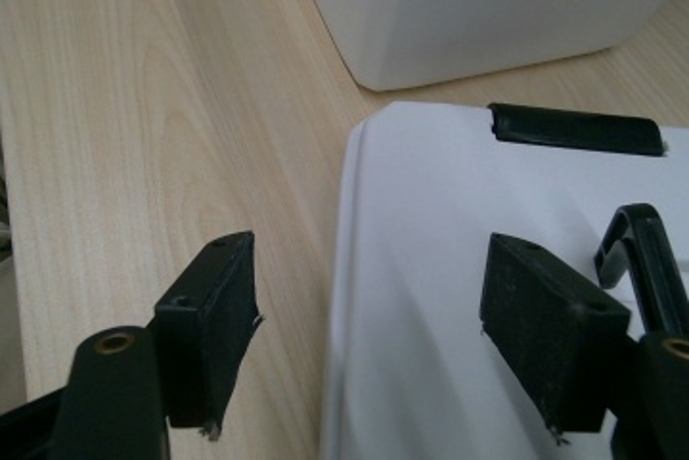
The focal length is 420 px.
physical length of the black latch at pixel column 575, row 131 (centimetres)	7
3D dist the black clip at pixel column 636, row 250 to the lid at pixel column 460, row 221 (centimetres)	6
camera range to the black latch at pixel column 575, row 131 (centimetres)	16
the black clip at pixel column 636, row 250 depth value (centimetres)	9
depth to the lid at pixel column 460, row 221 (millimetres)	142
